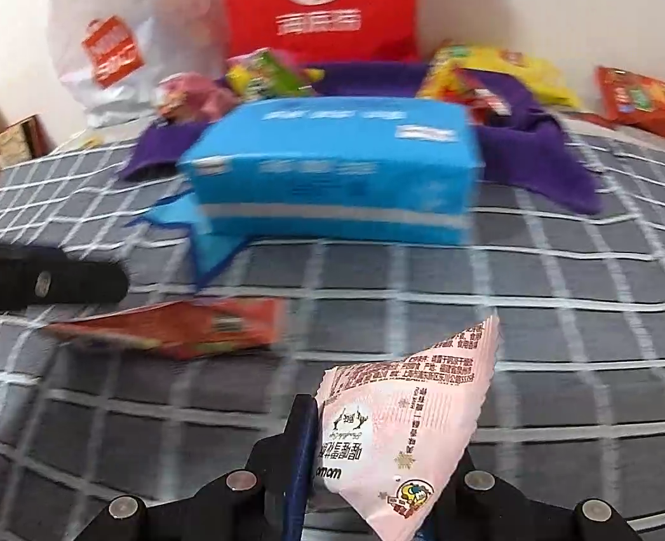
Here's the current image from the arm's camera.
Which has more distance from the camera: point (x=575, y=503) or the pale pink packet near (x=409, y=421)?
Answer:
Point (x=575, y=503).
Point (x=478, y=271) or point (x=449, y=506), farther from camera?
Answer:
Point (x=478, y=271).
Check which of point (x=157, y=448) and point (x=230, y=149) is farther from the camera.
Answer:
Point (x=230, y=149).
